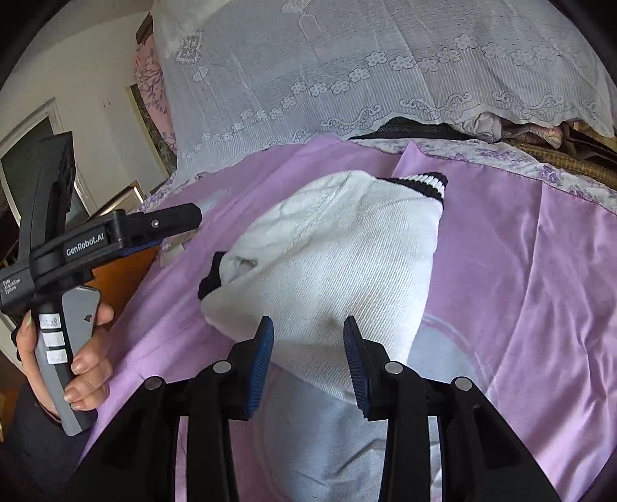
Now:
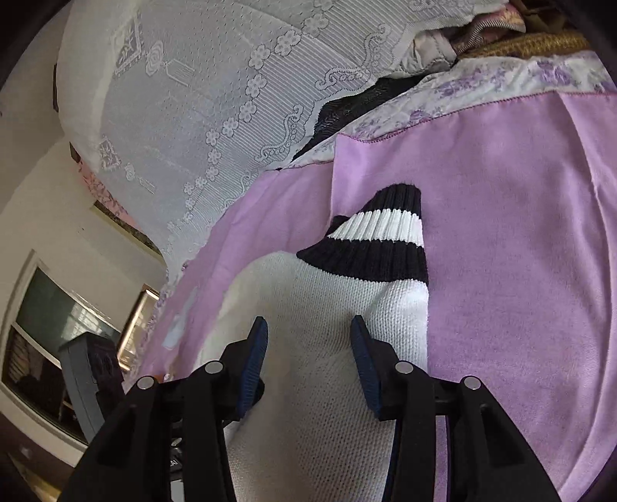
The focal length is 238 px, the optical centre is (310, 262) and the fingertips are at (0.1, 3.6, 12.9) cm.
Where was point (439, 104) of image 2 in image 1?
[475, 157]
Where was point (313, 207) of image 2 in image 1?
[372, 171]
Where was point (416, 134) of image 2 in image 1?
[456, 164]
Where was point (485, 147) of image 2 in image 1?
[491, 185]
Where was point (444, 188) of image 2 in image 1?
[460, 195]
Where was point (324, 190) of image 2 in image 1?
[384, 166]
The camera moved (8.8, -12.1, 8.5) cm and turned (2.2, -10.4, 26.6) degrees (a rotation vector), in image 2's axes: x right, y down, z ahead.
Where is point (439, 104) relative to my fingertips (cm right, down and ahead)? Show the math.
Match in image 1: (475, 157)
Lens distortion: too large to triangulate
Estimated depth ≈ 16.7 cm
Right of the camera ≈ 12.5 cm
Down from the camera ≈ -15.2 cm
Offset = (right, down, depth) − fingertips = (12.5, -15.2, 16.7) − (0.1, 3.6, 12.9) = (12.4, -18.8, 3.8) cm
Is that point where the fingertips would close? no
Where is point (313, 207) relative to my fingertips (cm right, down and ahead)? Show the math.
Match in image 1: (372, 171)
Lens distortion: too large to triangulate
Estimated depth ≈ 27.6 cm
Right of the camera = (x − centre x) × depth / focal length = (313 − 310) × 27.6 / 238 = 0.3 cm
Down from the camera = (y − centre y) × depth / focal length = (207 − 262) × 27.6 / 238 = -6.4 cm
Offset = (right, down, depth) − fingertips = (0.3, -6.4, 27.6) − (0.1, 3.6, 12.9) = (0.2, -10.0, 14.7) cm
Is that point where the fingertips would close? no
